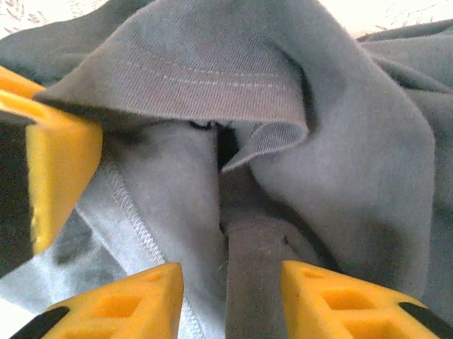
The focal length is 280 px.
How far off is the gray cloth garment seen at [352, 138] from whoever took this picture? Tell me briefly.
The depth is 9.2 centimeters.

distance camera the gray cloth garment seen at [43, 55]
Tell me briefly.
That's 13.9 centimeters.

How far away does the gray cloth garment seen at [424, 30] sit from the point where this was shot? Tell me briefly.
About 14.3 centimeters.

